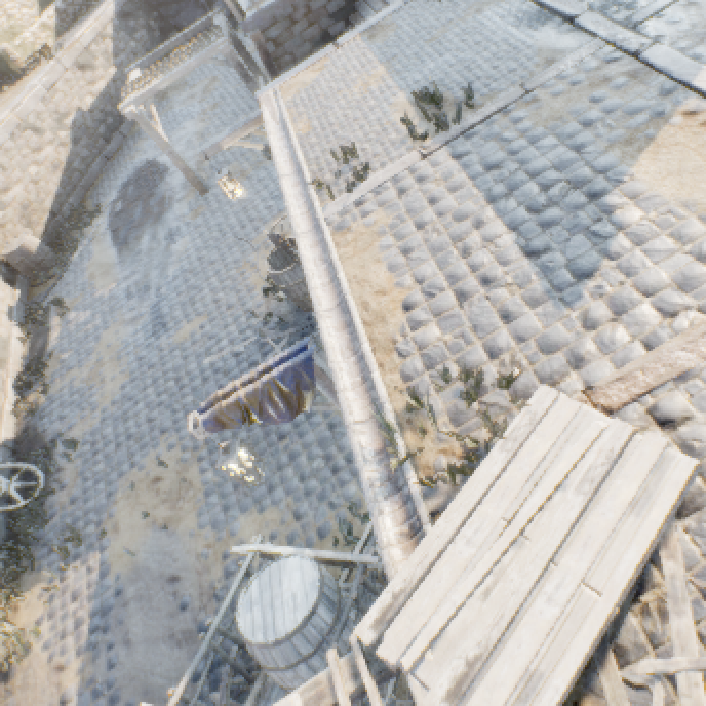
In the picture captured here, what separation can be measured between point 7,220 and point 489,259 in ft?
60.4

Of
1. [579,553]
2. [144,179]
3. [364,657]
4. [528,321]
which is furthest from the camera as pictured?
[144,179]

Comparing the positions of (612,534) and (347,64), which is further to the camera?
(347,64)

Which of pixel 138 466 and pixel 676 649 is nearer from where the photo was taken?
pixel 676 649

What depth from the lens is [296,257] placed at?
41.8ft

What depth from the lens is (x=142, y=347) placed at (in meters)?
14.6

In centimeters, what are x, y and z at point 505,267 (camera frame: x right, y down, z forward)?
(138, -78, 577)

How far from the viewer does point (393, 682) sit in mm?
7184

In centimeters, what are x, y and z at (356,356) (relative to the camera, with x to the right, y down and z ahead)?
(4, -1, 608)

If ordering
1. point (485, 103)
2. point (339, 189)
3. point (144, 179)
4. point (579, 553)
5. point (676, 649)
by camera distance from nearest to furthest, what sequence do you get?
point (676, 649) → point (579, 553) → point (485, 103) → point (339, 189) → point (144, 179)

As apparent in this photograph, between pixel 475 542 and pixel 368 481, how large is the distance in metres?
1.07

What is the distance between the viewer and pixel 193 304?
14577mm

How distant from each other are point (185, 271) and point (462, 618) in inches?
508

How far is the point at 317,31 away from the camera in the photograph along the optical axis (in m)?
15.0

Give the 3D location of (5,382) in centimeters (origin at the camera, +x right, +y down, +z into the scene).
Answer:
(-800, 55, 1603)

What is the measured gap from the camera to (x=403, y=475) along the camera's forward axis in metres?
5.02

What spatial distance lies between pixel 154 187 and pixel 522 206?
1602cm

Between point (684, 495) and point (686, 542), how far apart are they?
0.85 feet

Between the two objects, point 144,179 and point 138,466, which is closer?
point 138,466

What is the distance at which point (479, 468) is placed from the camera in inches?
181

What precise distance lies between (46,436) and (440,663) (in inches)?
490

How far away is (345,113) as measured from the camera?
9.18m

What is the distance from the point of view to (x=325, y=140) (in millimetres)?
9005
